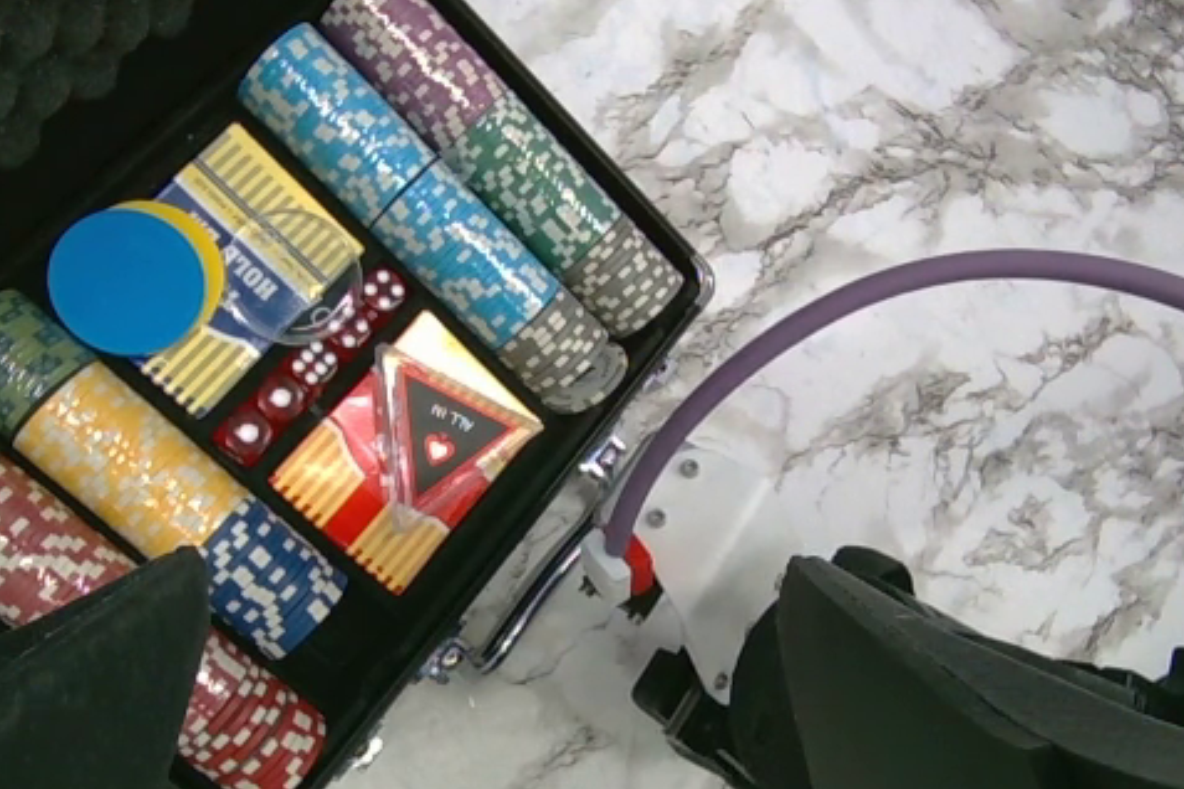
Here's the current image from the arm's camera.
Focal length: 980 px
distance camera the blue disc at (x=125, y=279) Approximately 328 millimeters.
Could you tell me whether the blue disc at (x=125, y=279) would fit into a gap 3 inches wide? Yes.
